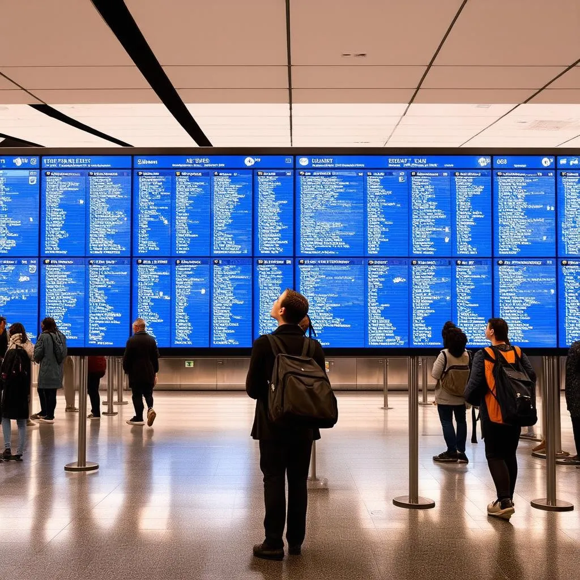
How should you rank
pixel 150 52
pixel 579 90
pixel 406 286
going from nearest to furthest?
pixel 406 286, pixel 150 52, pixel 579 90

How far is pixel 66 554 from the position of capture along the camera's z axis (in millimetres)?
4695

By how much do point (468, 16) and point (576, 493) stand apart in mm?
4544

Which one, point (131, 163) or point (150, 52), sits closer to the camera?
point (131, 163)

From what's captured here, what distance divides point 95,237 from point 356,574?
139 inches

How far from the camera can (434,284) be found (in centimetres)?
594

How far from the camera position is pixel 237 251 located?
5992 millimetres

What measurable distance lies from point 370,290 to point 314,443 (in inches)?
87.2

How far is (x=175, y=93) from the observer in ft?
31.4

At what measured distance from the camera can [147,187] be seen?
6066mm

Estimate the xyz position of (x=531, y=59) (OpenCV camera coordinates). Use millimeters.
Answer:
(2650, -2532, 7707)

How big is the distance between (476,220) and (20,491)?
480cm

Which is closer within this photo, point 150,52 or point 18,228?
point 18,228

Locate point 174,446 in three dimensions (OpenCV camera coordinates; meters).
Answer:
(-1.50, 2.03, 9.08)

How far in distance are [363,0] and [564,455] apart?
5.76m

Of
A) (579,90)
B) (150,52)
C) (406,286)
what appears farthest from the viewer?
(579,90)

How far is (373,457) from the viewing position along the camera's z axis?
836 cm

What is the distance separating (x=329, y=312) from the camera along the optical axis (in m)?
5.93

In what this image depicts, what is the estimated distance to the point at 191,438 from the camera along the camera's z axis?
9.77 metres

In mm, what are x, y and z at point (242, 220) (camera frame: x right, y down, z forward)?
(-409, -593, 5992)

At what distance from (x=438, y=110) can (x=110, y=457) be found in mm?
6855

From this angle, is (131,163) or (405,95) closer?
(131,163)

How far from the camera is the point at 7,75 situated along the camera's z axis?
850cm
